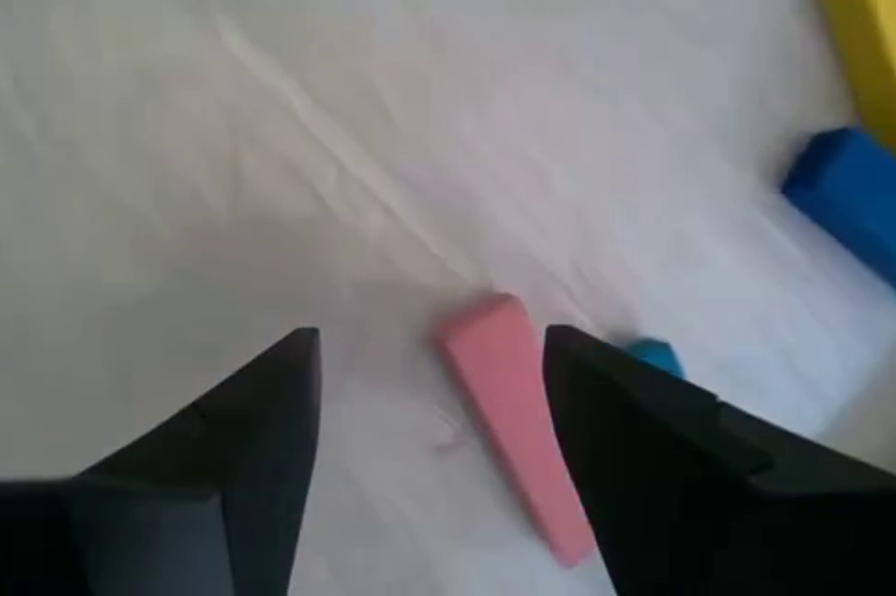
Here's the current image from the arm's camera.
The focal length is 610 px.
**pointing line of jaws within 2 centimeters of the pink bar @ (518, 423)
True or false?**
false

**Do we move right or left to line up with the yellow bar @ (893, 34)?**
right

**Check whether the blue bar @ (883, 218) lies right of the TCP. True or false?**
true

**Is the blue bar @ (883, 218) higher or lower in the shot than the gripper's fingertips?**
higher

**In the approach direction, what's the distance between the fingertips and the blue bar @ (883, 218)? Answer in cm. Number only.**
8.4

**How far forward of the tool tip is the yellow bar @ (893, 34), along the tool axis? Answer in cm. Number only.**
10.3

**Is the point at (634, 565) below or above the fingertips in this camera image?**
below

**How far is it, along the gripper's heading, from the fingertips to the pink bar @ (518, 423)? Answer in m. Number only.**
0.045

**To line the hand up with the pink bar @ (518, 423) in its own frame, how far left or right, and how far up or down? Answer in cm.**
right 3.0, then down 4.5

